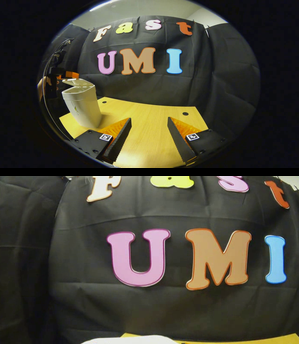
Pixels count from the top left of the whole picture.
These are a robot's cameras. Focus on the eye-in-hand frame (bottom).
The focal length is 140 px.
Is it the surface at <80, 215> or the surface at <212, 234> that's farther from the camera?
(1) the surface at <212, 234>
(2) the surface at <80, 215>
2
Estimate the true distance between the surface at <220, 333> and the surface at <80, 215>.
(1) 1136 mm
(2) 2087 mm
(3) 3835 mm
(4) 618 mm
1
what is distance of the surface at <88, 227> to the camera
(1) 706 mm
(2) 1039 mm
1
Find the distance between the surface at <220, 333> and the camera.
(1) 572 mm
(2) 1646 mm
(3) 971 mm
1
